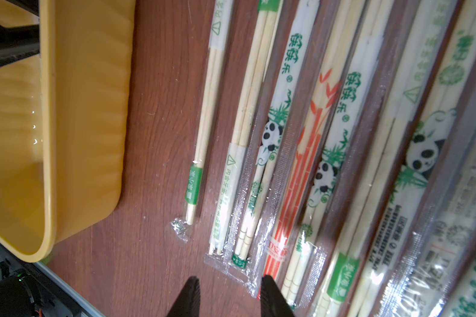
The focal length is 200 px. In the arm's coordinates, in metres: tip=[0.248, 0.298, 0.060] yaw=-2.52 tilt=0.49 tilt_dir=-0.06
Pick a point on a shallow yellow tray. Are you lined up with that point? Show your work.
Shallow yellow tray: pixel (16, 142)
Spot straight below the gripper: (262, 244)
Offset right in the image: about -0.261 m
Offset up in the image: about 0.060 m
Image right, in the arm's axes = (cos(yaw), sin(yaw)) = (cos(-2.52), sin(-2.52)) = (-0.813, -0.582)
Image up, in the arm's axes = (-sin(yaw), cos(yaw)) = (0.582, -0.813)
Move = offset right * image right + offset up * image up = -0.261 * (-0.813, -0.582) + 0.060 * (0.582, -0.813) = (0.247, 0.103) m
Target = tip + move = (0.248, 0.298) + (0.247, 0.103) = (0.495, 0.401) m
Length of the move = sqrt(0.247^2 + 0.103^2) = 0.268 m
Lined up (within 0.02 m)? 0.268 >= 0.02, so no
